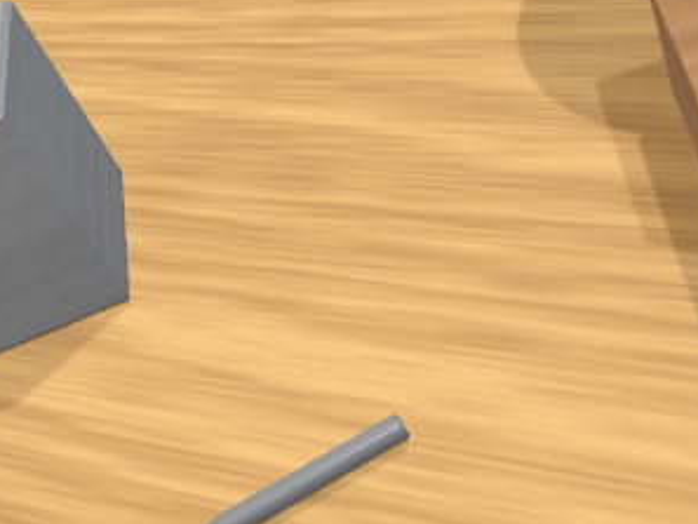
### I want to know how far pixel (69, 116) is from the camera. (Unit: centimetres)
23.5 cm

### Estimate how far from the lens pixel (128, 386) is. (Unit: centimetres)
20.7 cm

### Give me the direct distance from pixel (527, 433) to pixel (69, 116). (Unit: centimetres)
10.9 cm

### From pixel (128, 386), how far is pixel (696, 168)? (Unit: centimetres)
9.5 cm

### Pixel (527, 433) is how far from the camera? (Unit: centimetres)
16.7 cm

